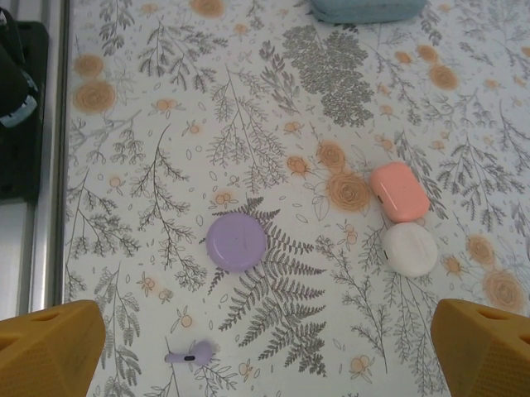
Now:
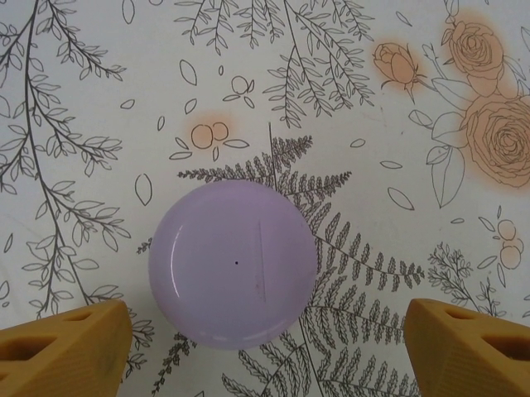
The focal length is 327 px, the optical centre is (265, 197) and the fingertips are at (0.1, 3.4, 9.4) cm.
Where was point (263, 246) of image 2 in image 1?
[246, 234]
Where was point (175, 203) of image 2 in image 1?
[213, 223]
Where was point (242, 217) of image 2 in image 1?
[237, 225]
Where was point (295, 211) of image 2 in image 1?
[258, 224]
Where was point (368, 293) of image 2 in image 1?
[290, 255]
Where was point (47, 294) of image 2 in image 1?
[167, 259]
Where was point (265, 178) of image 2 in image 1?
[245, 213]
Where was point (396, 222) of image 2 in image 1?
[300, 227]
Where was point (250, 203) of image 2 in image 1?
[240, 220]
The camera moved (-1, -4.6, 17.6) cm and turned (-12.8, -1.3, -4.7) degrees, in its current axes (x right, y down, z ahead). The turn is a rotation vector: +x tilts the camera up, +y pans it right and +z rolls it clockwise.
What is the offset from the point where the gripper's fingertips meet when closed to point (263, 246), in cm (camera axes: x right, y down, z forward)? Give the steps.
Match in image 1: (246, 234)
Lens distortion: small
With the camera's turn undone = (246, 234) rotated by (12.8, 1.3, 4.7) degrees = (253, 159)
Parallax in y = 159 - 246 = -87 px
Pixels from centre = 159 - 197 = -38 px
Depth = (focal length * move down - pixels from centre * move ahead) / parallax = (327 * (-4.6) - (-38) * 17.6) / (-87) = (-1504.2 - (-668.8)) / (-87) = -835.4 / (-87) = 9.6 cm
Right of the camera = (x - centre x) * depth / focal length = (263 - 265) * 9.6 / 327 = -0.1 cm
Down from the camera = (y - centre y) * depth / focal length = (246 - 197) * 9.6 / 327 = 1.4 cm
From the fingertips = (right, down, depth) - fingertips = (-0.1, 1.4, 9.6) - (0.1, 3.4, 9.4) = (-0.2, -2.0, 0.2) cm
Between the fingers? maybe
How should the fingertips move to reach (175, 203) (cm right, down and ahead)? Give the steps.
Match in image 1: (213, 223)
Lens distortion: small
With the camera's turn undone = (213, 223) rotated by (12.8, 1.3, 4.7) degrees = (221, 146)
Parallax in y = 146 - 203 = -57 px
Pixels from centre = 146 - 197 = -51 px
Depth = (focal length * move down - pixels from centre * move ahead) / parallax = (327 * (-4.6) - (-51) * 17.6) / (-57) = (-1504.2 - (-897.6)) / (-57) = -606.6 / (-57) = 10.6 cm
Right of the camera = (x - centre x) * depth / focal length = (175 - 265) * 10.6 / 327 = -2.9 cm
Down from the camera = (y - centre y) * depth / focal length = (203 - 197) * 10.6 / 327 = 0.2 cm
From the fingertips = (right, down, depth) - fingertips = (-2.9, 0.2, 10.6) - (0.1, 3.4, 9.4) = (-3.0, -3.2, 1.2) cm
Between the fingers? no
